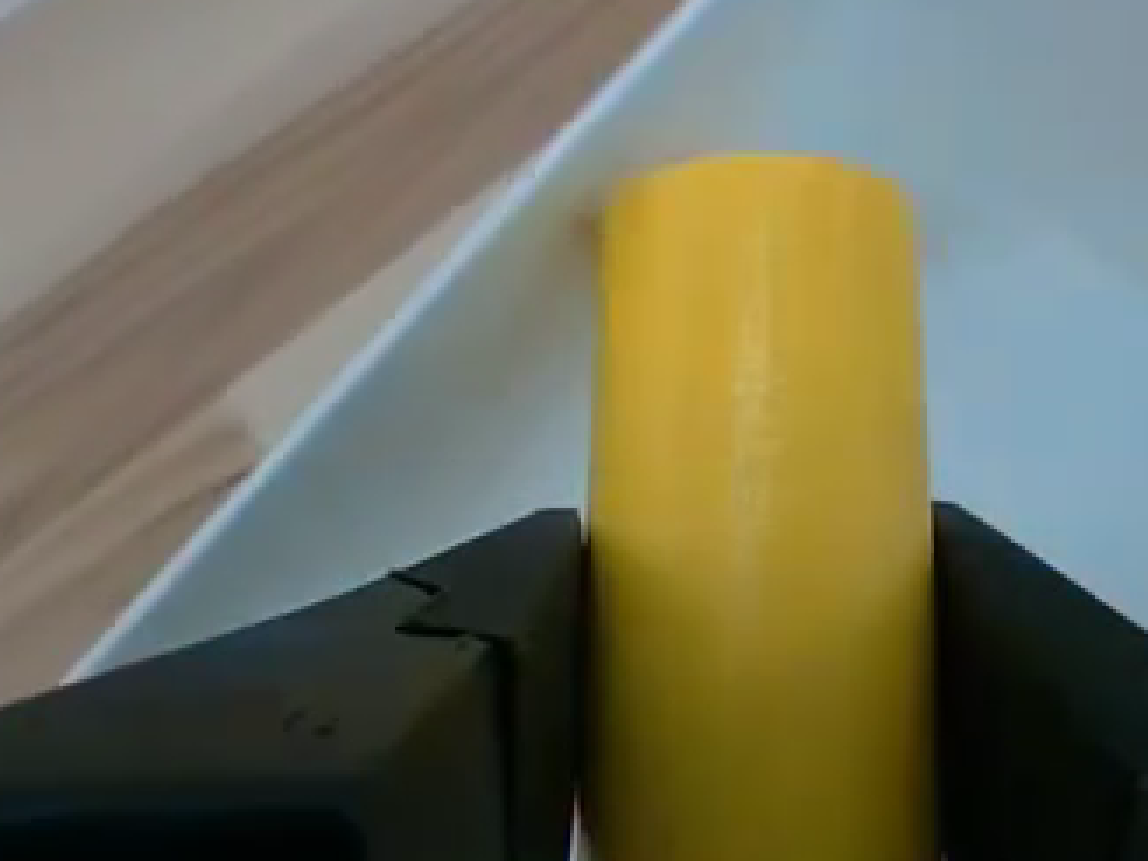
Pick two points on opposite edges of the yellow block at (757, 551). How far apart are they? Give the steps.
True span ≈ 2.8 cm
Edge pixels: (593, 551), (932, 551)
Apparent span = 932 − 593 = 339 px
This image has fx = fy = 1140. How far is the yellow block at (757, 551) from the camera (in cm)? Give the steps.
Depth = focal length × true span ÷ apparent span = 1140 × 2.8 ÷ 339 = 9.4 cm
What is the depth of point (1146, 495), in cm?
16.4
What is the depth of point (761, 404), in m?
0.091
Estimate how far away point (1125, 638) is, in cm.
7.7
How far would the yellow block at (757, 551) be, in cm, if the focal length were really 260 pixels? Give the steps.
Depth = focal length × true span ÷ apparent span = 260 × 2.8 ÷ 339 = 2.1 cm
